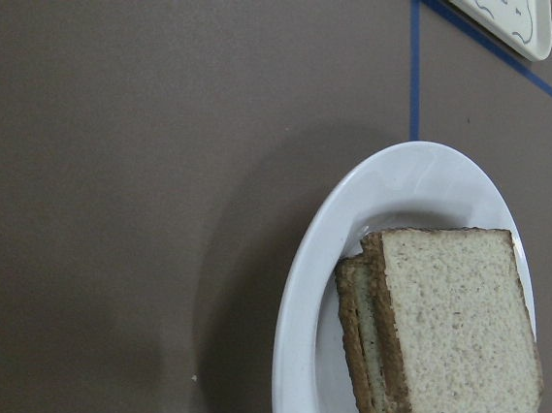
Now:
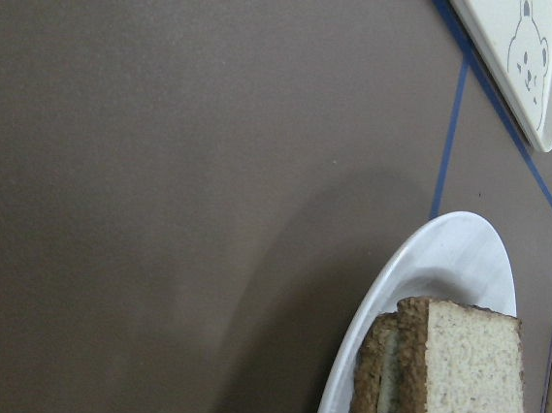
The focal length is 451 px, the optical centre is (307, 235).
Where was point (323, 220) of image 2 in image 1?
[279, 185]
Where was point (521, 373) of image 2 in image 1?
[518, 281]
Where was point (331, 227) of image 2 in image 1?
[289, 189]
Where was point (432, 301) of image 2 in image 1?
[386, 233]
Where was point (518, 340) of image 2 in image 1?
[509, 250]
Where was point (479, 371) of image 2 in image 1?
[461, 287]
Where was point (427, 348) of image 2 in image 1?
[387, 275]
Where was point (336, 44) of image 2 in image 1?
[251, 27]
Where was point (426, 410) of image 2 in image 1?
[396, 329]
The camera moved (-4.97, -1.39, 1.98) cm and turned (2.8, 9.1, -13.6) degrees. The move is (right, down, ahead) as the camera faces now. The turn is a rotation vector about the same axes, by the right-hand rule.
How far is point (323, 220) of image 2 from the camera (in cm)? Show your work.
In image 1: (279, 185)
Lens distortion: small
Without the rotation = (279, 185) rotated by (-2.8, -9.1, 13.6) degrees = (217, 192)
Disparity in x = 217 - 323 = -106 px
Pixels from centre = 217 - 307 = -90 px
Depth = (focal length * move right - pixels from centre * move ahead) / disparity = (451 * (-4.97) - (-90) * 1.98) / (-106) = (-2241.47 - (-178.2)) / (-106) = -2063.27 / (-106) = 19.5 cm
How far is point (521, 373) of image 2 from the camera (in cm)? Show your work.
In image 1: (518, 281)
Lens distortion: small
Without the rotation = (518, 281) rotated by (-2.8, -9.1, 13.6) degrees = (420, 338)
Disparity in x = 420 - 521 = -101 px
Pixels from centre = 420 - 307 = 113 px
Depth = (focal length * move right - pixels from centre * move ahead) / disparity = (451 * (-4.97) - 113 * 1.98) / (-101) = (-2241.47 - 223.74) / (-101) = -2465.21 / (-101) = 24.4 cm
